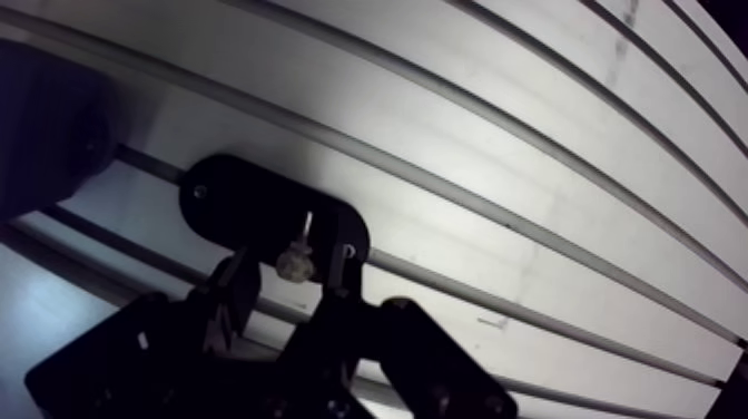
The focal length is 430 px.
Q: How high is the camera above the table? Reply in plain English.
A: The camera is at 22.2cm.
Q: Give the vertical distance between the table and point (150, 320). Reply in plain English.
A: It's 10.6cm up.
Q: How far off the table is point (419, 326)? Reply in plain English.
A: It's 11.6cm up.
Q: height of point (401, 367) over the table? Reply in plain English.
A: It's 11.9cm up.
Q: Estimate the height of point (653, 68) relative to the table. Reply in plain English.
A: Its height is 0.0cm.
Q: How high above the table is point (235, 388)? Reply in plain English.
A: Its height is 13.9cm.
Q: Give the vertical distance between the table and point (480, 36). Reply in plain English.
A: It's 0.0cm up.
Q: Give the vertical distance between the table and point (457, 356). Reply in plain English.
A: Its height is 13.0cm.
